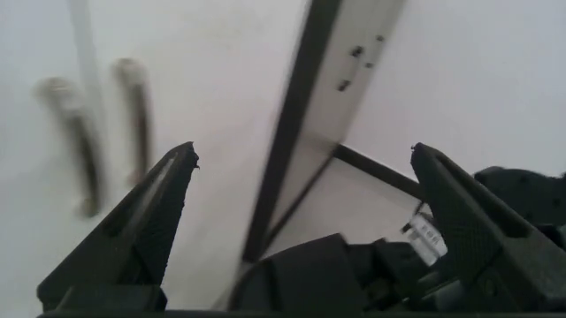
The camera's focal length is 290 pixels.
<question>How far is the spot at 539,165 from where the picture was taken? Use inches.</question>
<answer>40 inches.</answer>
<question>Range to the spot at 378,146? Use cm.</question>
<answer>128 centimetres.</answer>
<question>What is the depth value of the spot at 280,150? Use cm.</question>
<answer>51 centimetres.</answer>
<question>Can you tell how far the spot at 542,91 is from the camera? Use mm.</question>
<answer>919 millimetres.</answer>
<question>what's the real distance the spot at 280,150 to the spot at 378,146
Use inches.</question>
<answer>35 inches.</answer>
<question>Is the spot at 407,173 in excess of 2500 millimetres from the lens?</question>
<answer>No.</answer>
